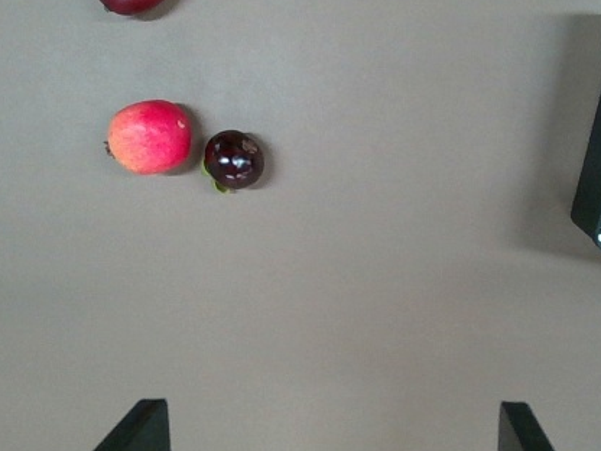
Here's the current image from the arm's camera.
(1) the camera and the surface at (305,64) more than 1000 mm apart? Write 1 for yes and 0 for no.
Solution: 0
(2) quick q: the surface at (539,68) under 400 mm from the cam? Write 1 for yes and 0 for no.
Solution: 0
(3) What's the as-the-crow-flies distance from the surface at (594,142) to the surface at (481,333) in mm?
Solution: 239 mm
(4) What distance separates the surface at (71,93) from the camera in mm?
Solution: 635 mm
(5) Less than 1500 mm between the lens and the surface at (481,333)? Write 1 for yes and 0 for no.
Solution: 1
